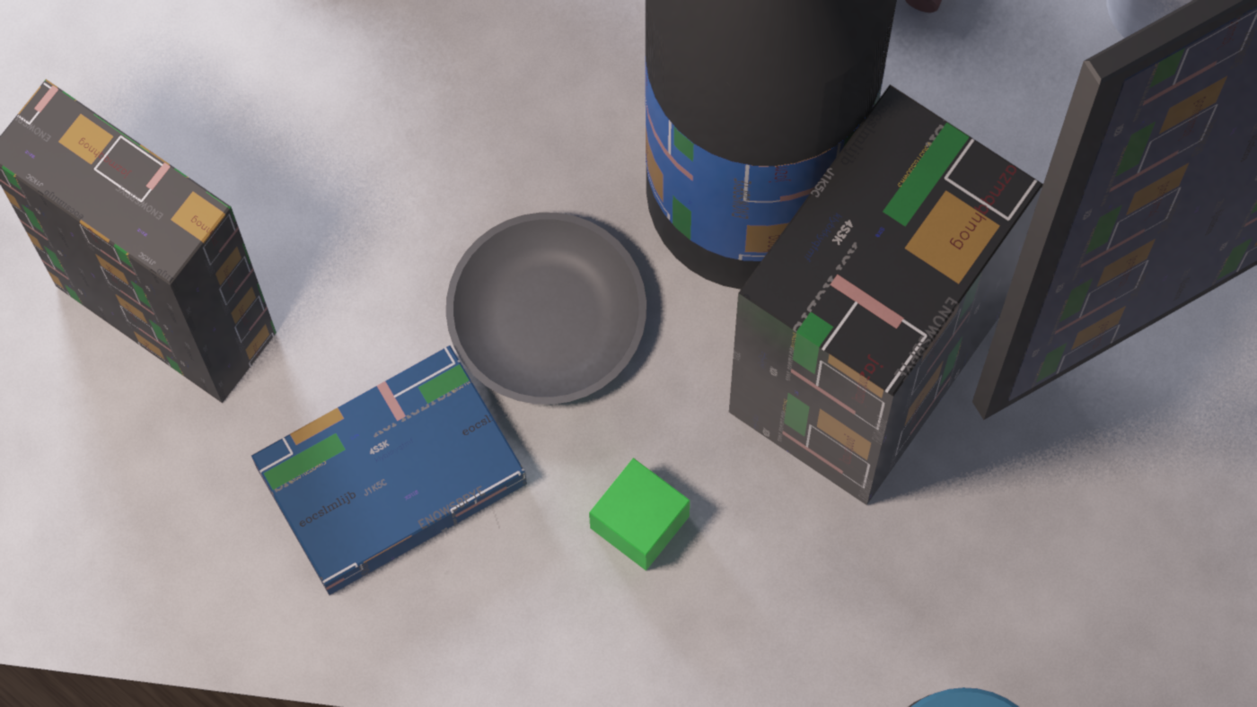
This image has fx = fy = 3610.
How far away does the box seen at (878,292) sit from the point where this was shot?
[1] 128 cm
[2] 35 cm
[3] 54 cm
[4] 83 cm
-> 1
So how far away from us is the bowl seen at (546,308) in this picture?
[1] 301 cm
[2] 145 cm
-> 2
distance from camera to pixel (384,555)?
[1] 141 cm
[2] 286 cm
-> 1
